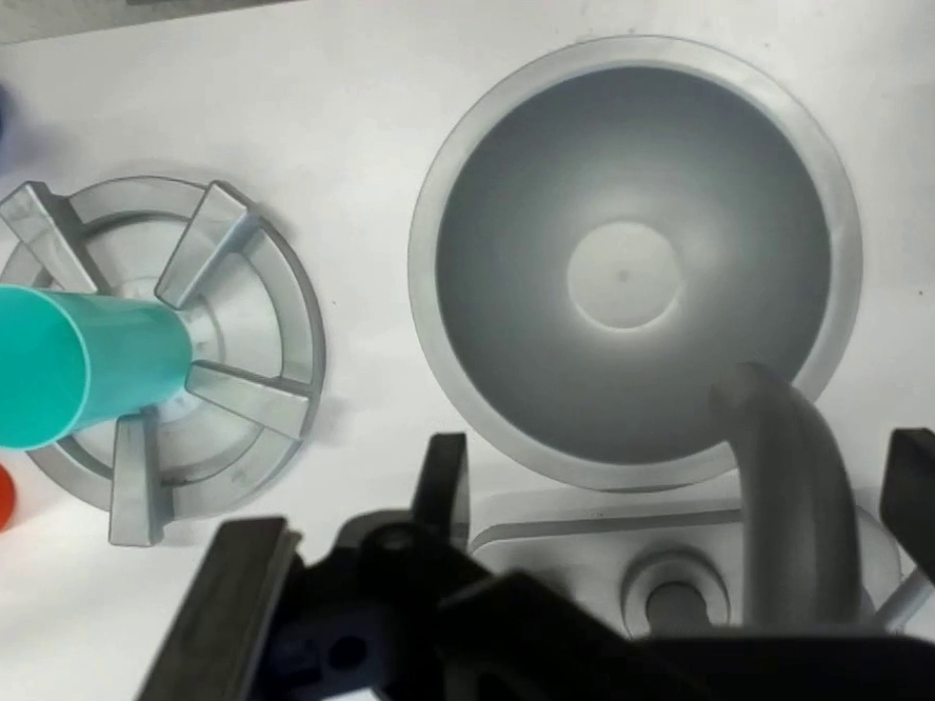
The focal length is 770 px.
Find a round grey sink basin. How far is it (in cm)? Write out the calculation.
Position in the image: (632, 421)
Opposite edges: (457, 406), (808, 114)
Size in the image = sqrt((808 - 457)^2 + (406 - 114)^2) = 457 px
True size: about 16.1 cm
Depth = focal length * true size / size in the image = 770 * 16.1 / 457 = 27.1 cm
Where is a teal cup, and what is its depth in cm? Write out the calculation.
Position in the image: (133, 353)
Opposite edges: (55, 442), (71, 292)
Size in the image = sqrt((71 - 55)^2 + (442 - 292)^2) = 151 px
True size: about 4.5 cm
Depth = focal length * true size / size in the image = 770 * 4.5 / 151 = 22.9 cm
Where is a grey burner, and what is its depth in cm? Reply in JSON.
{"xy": [300, 317], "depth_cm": 28.5}
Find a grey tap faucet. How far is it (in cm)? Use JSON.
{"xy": [795, 495], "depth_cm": 12.8}
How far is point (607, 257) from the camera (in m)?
0.31
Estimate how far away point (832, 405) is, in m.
0.28
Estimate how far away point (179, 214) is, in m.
0.29
